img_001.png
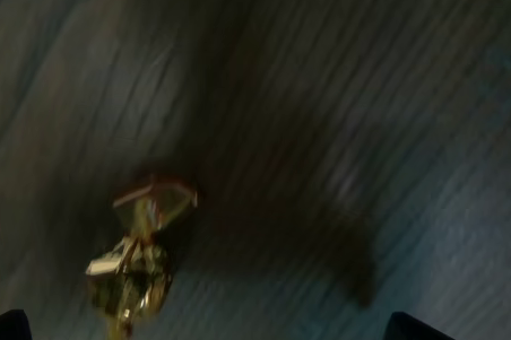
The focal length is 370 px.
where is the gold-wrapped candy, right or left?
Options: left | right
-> left
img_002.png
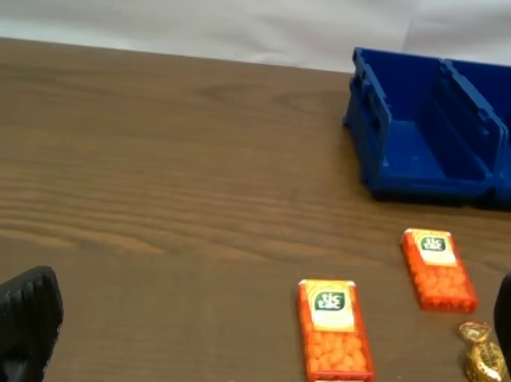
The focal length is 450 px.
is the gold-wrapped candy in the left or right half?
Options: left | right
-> right
